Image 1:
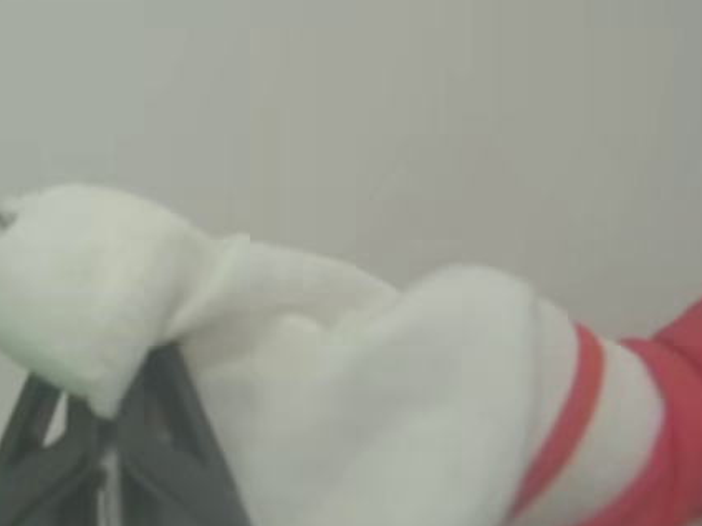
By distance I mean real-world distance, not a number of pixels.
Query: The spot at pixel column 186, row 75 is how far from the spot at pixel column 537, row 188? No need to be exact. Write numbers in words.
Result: sixteen centimetres
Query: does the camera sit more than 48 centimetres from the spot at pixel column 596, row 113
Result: no
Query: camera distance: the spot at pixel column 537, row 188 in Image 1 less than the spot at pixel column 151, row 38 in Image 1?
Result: no
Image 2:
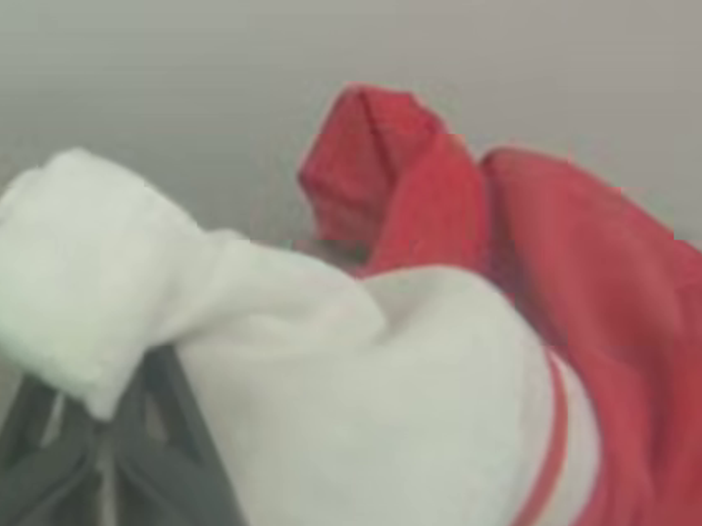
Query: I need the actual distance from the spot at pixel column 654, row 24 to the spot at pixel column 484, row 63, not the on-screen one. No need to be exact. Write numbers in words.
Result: seven centimetres
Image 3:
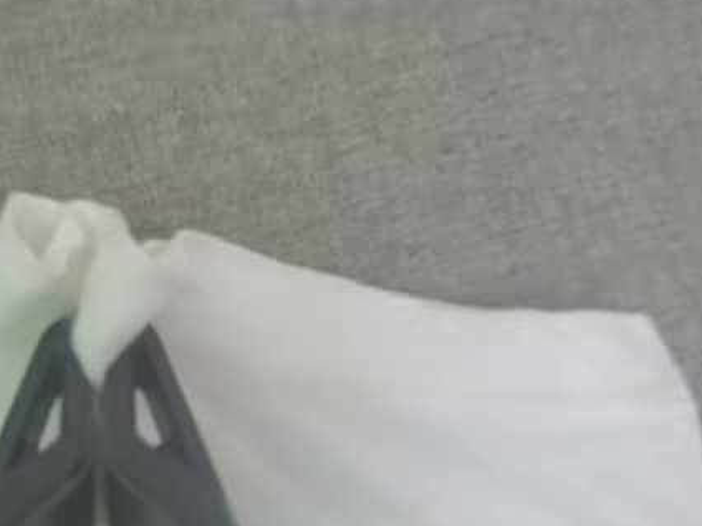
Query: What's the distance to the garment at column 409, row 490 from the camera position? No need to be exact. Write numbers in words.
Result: fourteen centimetres
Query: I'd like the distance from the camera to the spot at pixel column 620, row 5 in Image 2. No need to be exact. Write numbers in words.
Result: thirty-seven centimetres
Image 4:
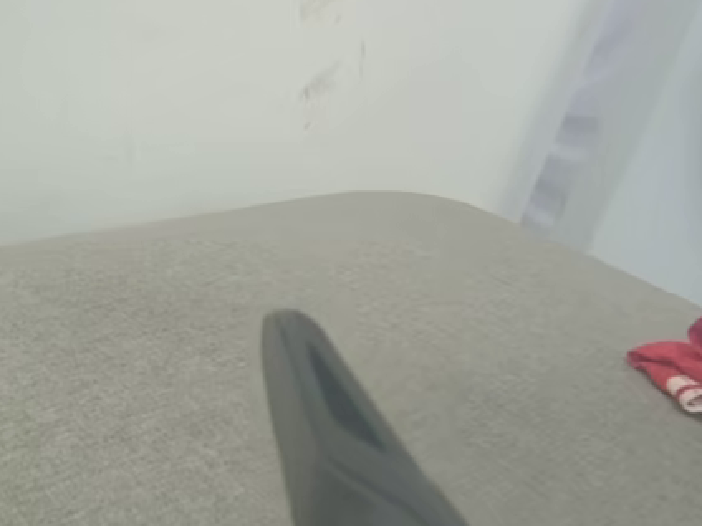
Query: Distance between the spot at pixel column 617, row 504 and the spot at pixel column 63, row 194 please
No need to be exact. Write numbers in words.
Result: forty-four centimetres
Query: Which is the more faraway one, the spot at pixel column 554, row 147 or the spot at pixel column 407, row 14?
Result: the spot at pixel column 554, row 147
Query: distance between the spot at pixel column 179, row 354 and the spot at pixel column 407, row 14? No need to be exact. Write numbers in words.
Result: fifty-nine centimetres
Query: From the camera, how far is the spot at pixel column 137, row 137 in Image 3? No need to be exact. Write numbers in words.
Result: fourteen centimetres
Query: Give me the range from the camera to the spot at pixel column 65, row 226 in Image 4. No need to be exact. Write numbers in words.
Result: sixty-one centimetres
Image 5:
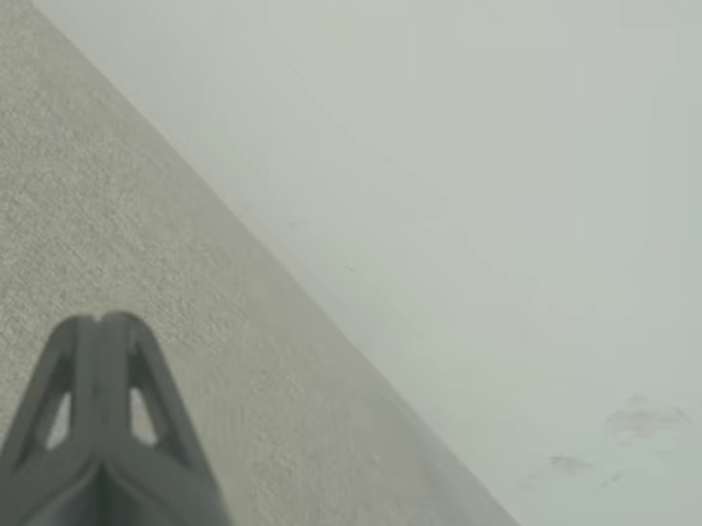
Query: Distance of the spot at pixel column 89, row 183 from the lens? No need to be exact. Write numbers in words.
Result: thirty-four centimetres
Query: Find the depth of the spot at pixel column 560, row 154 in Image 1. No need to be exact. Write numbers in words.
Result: thirty-eight centimetres
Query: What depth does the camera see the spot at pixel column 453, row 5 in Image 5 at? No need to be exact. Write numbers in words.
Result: sixty-four centimetres
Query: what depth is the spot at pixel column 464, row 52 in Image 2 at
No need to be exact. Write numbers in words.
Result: thirty-eight centimetres
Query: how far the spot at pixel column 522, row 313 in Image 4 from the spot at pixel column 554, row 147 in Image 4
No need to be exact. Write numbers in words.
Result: seventy-eight centimetres
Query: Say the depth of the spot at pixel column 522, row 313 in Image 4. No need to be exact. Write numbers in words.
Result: forty-three centimetres
